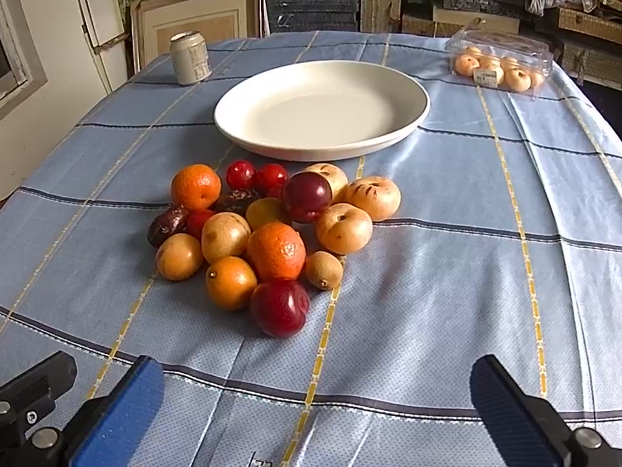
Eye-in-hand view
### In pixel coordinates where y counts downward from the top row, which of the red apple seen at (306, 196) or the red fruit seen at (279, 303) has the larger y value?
the red fruit

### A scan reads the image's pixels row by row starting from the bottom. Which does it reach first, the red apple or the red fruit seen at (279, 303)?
the red fruit

